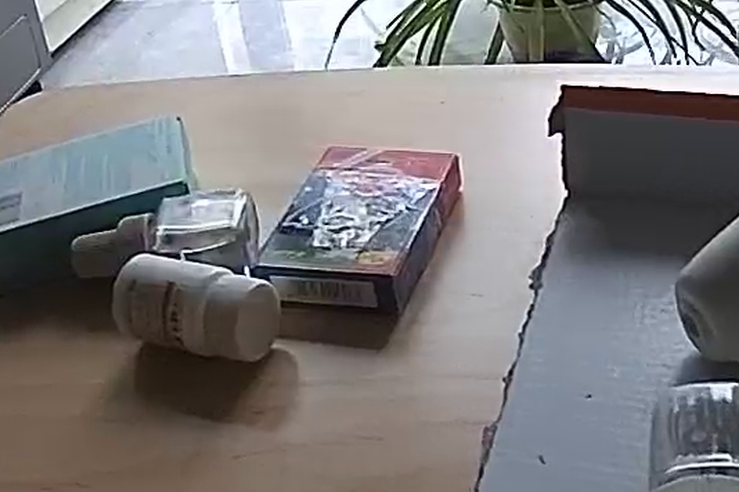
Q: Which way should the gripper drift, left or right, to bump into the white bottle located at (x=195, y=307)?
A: left
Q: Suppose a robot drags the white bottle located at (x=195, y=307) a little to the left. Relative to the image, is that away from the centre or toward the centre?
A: away from the centre
